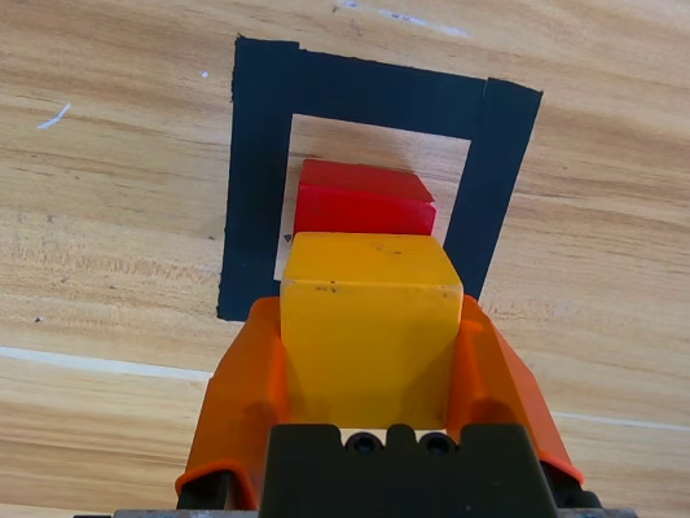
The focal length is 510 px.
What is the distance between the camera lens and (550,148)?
0.181 metres

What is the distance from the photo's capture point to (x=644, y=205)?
0.623 ft

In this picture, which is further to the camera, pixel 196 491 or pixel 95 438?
pixel 95 438

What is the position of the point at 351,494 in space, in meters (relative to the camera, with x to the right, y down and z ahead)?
(0.001, 0.032, 0.068)

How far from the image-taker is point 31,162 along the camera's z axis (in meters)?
0.177

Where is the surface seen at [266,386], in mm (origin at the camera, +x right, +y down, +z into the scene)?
(-16, 26, 101)

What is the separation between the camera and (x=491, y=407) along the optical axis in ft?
0.320

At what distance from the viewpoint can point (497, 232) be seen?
192 mm

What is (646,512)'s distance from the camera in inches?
9.99

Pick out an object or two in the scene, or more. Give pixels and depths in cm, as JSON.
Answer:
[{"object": "red cube", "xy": [363, 197], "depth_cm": 14.4}, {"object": "yellow cube", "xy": [372, 315], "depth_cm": 11.3}, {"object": "black tape square", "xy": [263, 184], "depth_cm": 18.2}]

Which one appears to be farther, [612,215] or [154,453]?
[154,453]

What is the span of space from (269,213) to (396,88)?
0.062 m

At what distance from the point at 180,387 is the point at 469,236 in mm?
136

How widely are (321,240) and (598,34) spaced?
11.5cm

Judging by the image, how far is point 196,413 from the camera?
220 mm

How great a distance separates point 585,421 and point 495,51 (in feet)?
0.547

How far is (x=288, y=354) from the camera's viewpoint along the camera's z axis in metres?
0.116

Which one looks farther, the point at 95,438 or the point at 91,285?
the point at 95,438
